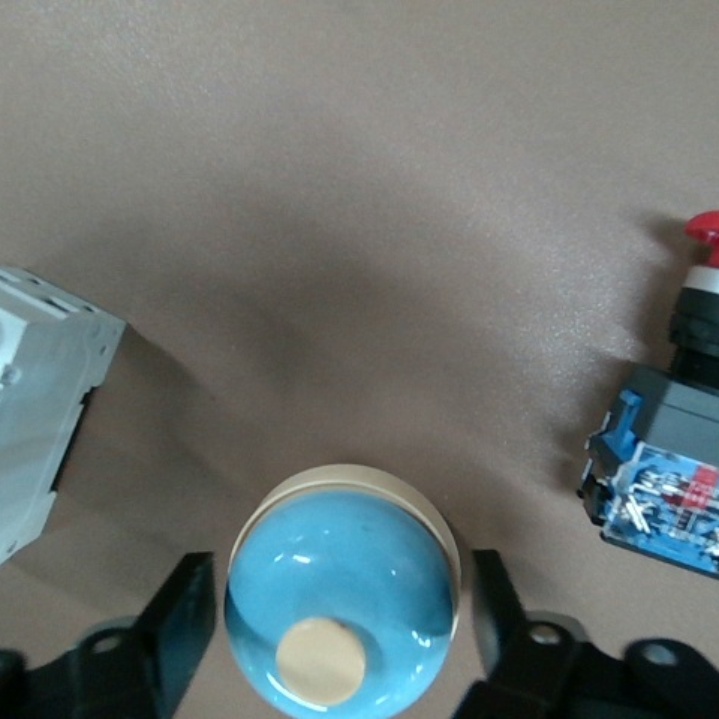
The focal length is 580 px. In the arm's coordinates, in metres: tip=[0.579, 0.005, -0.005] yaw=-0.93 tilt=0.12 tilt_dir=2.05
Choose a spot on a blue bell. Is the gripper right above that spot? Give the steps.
Blue bell: pixel (340, 607)
Going straight down, the gripper lands at: (341, 572)
Error right in the picture ≈ 0.006 m
Error up in the picture ≈ 0.009 m, ignoring height (the point only appears below the landing spot because of the viewpoint)
Picture right, in the arm's axes = (cos(yaw), sin(yaw)) = (cos(-0.93), sin(-0.93)) = (0.598, -0.802)
Picture up, in the arm's axes = (-sin(yaw), cos(yaw)) = (0.802, 0.598)
Move = error right * picture right + error up * picture up = 0.006 * (0.598, -0.802) + 0.009 * (0.802, 0.598) = (0.011, 0.001) m
Goal = tip + move = (0.579, 0.005) + (0.011, 0.001) = (0.590, 0.006) m
Distance to move = sqrt(0.011^2 + 0.001^2) = 0.011 m
Lined up (within 0.02 m)? 0.011 < 0.02, so yes
